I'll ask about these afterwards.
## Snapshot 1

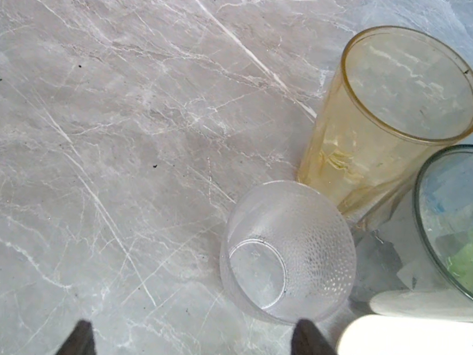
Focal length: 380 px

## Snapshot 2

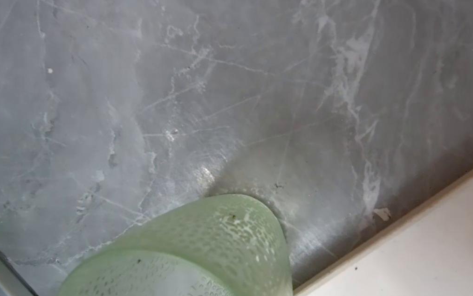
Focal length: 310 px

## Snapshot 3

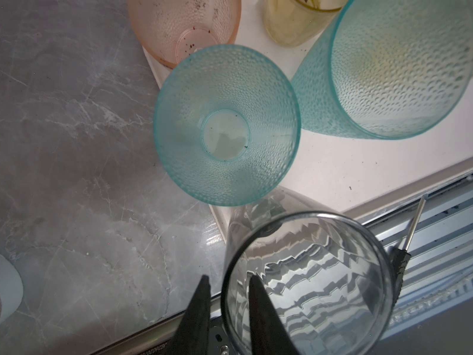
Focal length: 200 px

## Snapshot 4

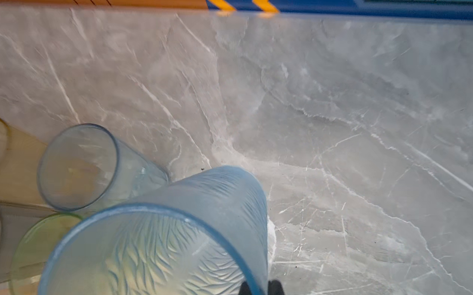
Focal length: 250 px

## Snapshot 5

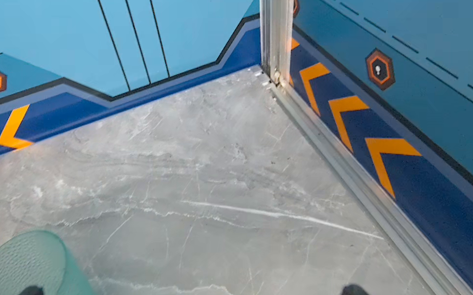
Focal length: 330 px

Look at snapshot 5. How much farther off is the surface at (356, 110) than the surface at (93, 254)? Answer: 0.084 m
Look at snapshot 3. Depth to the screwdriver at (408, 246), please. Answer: 0.251 m
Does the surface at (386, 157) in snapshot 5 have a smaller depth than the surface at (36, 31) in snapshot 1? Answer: nope
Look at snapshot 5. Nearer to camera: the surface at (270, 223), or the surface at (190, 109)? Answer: the surface at (270, 223)
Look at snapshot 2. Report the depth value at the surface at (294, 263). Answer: 0.158 m
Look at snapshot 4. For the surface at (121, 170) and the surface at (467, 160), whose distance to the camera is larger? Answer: the surface at (467, 160)
